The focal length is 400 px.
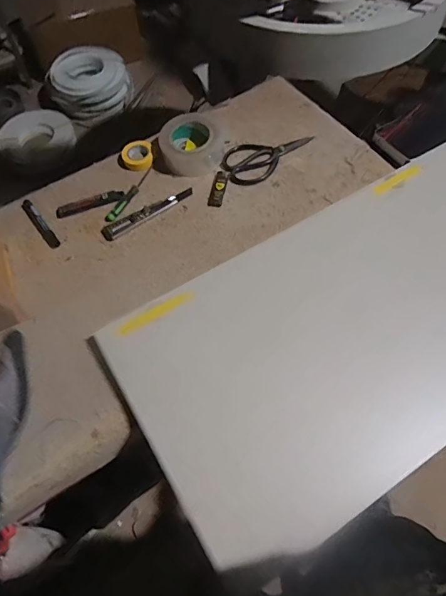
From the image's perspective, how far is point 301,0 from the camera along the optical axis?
1.047m

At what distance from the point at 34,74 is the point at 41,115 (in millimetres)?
400

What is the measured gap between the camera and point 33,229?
2.399 ft

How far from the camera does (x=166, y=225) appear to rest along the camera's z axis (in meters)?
0.725

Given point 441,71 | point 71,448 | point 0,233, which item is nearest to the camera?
point 71,448

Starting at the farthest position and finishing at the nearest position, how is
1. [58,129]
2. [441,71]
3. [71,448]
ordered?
[58,129]
[441,71]
[71,448]

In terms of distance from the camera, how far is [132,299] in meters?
0.652

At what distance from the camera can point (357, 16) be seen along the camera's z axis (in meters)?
1.053

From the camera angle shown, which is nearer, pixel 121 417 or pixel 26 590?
pixel 121 417

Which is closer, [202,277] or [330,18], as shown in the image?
[202,277]

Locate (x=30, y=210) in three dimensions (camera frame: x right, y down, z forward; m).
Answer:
(-0.368, -0.168, 0.755)

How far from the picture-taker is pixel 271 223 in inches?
28.27

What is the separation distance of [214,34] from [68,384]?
92.9 cm

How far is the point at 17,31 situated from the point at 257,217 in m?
2.420

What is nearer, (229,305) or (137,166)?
(229,305)

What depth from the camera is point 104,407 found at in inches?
22.41

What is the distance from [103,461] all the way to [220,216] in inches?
17.91

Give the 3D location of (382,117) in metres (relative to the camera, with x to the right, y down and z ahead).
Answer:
(0.547, -0.617, 1.385)

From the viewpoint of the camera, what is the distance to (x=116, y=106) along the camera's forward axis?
2.223m

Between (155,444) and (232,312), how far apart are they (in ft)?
0.783

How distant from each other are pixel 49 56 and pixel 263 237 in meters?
2.436

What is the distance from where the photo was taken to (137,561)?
126.6cm

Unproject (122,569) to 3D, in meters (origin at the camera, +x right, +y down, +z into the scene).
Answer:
(-0.321, 0.869, 1.237)
